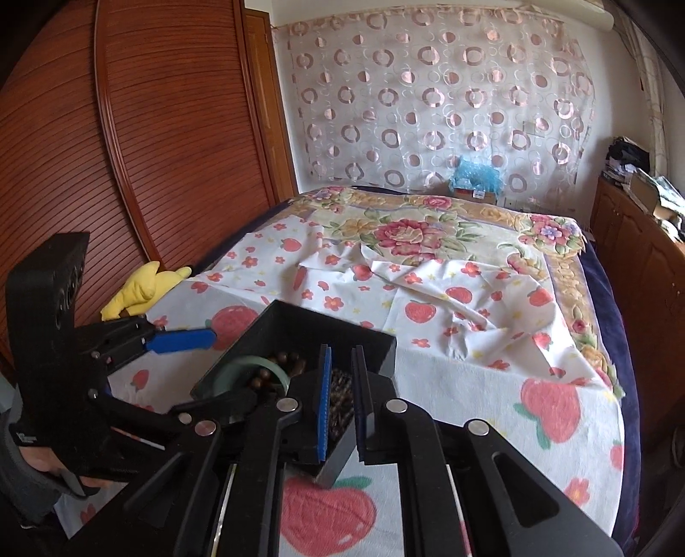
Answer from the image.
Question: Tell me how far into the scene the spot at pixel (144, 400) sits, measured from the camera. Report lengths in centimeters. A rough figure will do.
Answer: Around 23 centimeters

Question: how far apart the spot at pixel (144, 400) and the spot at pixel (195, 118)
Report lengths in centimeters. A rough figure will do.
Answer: Around 101 centimeters

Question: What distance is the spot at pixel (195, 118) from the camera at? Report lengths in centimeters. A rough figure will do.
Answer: Around 75 centimeters

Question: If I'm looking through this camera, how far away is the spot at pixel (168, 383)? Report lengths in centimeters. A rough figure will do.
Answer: Around 26 centimeters

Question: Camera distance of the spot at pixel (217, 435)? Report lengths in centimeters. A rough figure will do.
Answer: Around 6 centimeters

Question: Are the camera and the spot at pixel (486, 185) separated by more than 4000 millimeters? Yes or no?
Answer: No

